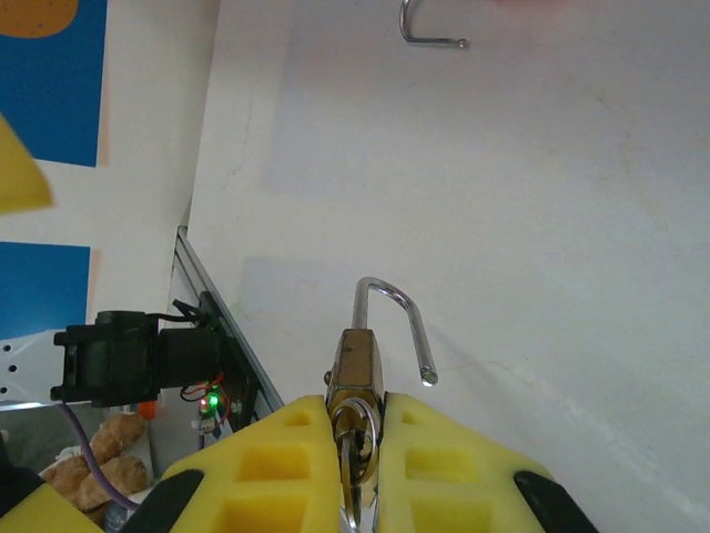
What distance is there between pixel (401, 422) and pixel (602, 263), in inches?

4

Could you estimate how far the spot at (353, 442) is from the camera, in inches?

3

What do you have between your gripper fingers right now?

I'm holding an open padlock with a brass-coloured body.

How far from the camera would you say the brass padlock at (357, 358) is, in inches?

4

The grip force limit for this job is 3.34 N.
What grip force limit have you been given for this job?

3.34 N

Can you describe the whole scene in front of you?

My yellow gripper fingers are in front of a pale, lightly marked surface, with a metal hook near the top. On the left there are blue panels, a black motor-like device with wires and small lights, and something brown and fuzzy in the lower corner.

Compute the depth of pixel (602, 263) in camera coordinates. (in inches)

6

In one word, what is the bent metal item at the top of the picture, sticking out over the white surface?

Hook

